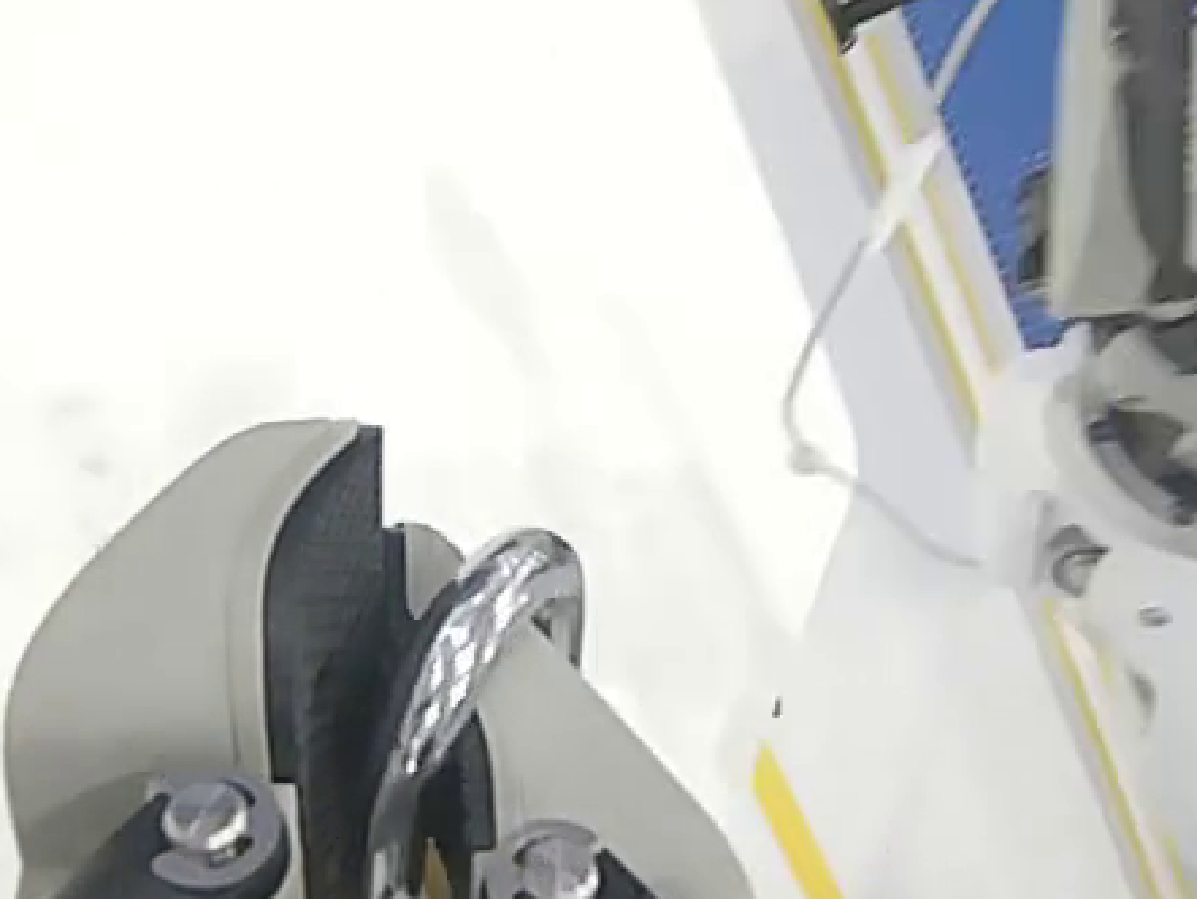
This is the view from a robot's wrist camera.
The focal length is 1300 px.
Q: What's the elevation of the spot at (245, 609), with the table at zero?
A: 14.6 centimeters.
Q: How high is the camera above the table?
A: 22.0 centimeters.
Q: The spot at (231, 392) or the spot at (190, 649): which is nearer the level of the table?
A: The spot at (231, 392).
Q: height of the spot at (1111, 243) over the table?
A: 18.5 centimeters.
